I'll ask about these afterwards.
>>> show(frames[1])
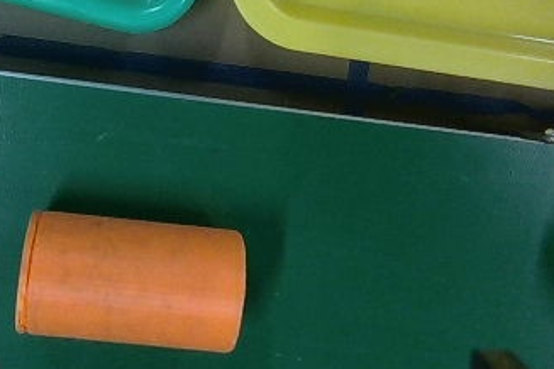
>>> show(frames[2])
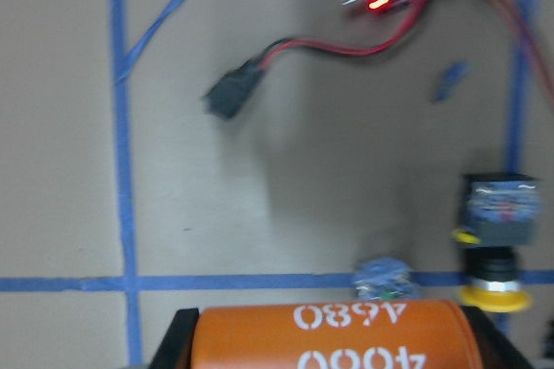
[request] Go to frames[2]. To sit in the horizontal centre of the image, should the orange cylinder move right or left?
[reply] left
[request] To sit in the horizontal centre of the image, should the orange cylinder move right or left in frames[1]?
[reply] right
